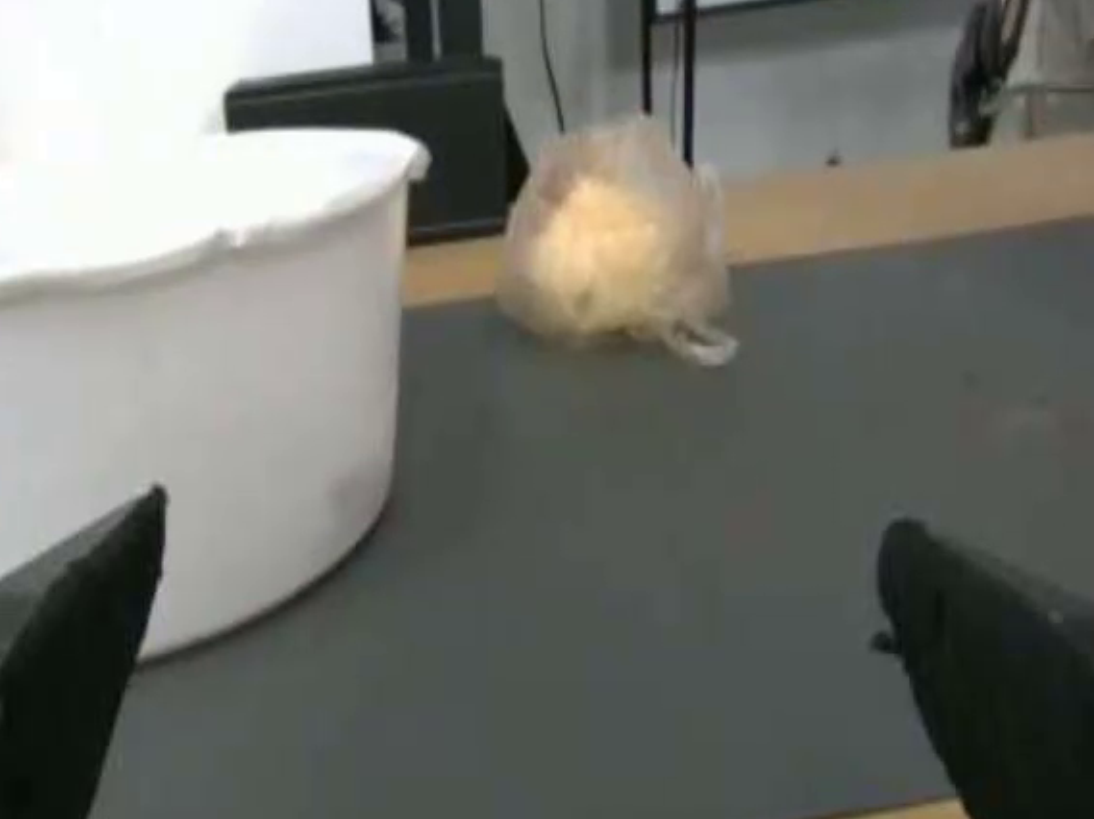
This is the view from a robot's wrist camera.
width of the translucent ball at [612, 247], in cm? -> around 10.8 centimetres
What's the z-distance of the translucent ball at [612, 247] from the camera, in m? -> around 0.449 metres
